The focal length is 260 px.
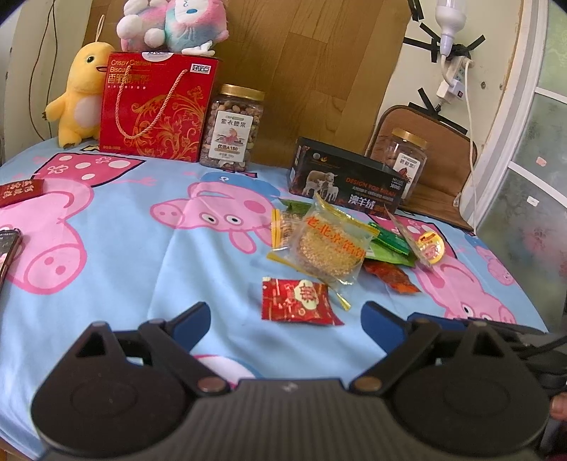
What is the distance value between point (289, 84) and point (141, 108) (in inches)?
12.94

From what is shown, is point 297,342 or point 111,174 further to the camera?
point 111,174

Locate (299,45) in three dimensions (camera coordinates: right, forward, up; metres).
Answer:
(0.023, 0.470, 0.444)

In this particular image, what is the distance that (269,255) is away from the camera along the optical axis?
251 mm

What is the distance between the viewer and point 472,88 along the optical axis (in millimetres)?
547

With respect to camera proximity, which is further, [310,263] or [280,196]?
[280,196]

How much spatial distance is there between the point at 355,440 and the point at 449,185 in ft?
2.856

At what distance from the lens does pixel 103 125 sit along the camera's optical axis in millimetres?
370

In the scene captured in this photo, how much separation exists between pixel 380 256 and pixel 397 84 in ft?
1.651

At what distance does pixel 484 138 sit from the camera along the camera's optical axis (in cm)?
64.7

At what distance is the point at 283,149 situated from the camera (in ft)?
2.009

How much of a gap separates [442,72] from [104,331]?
73.4 centimetres

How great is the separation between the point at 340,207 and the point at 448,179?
49.3 centimetres

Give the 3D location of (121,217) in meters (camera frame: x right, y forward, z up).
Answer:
(-0.191, 0.256, 0.029)

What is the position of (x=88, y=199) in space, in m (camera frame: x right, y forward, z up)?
(-0.257, 0.263, 0.056)

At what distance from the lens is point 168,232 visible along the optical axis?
26.2 cm

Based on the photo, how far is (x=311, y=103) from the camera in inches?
22.01

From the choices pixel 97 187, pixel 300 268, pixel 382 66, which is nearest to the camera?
pixel 300 268

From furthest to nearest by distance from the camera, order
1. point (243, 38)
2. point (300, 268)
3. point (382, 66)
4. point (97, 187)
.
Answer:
point (382, 66)
point (243, 38)
point (97, 187)
point (300, 268)

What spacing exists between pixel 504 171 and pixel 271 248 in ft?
2.575

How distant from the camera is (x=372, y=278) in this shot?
301mm

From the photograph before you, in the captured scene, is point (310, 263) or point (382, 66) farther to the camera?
point (382, 66)

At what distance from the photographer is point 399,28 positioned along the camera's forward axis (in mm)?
450
